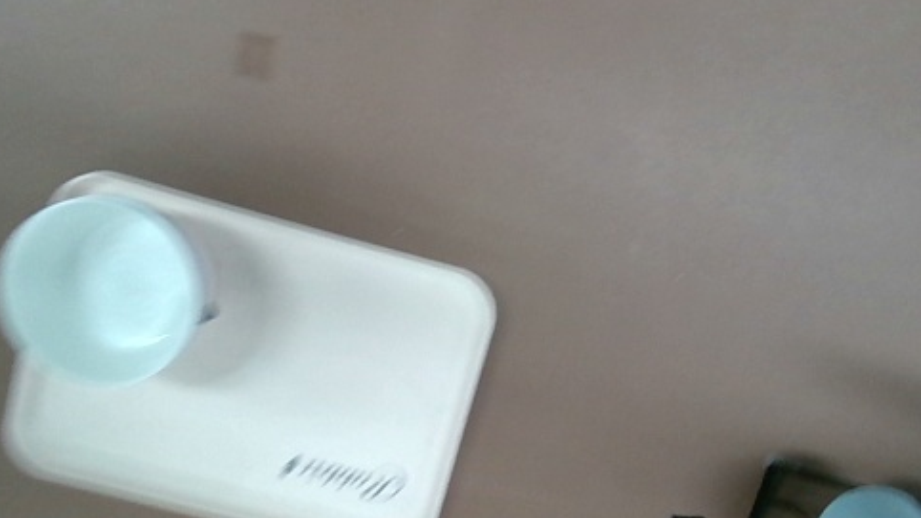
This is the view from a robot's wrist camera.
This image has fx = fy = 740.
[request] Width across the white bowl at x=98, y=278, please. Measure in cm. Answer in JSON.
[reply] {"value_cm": 11.9}
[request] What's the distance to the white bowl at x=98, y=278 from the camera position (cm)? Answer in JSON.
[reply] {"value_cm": 48.6}
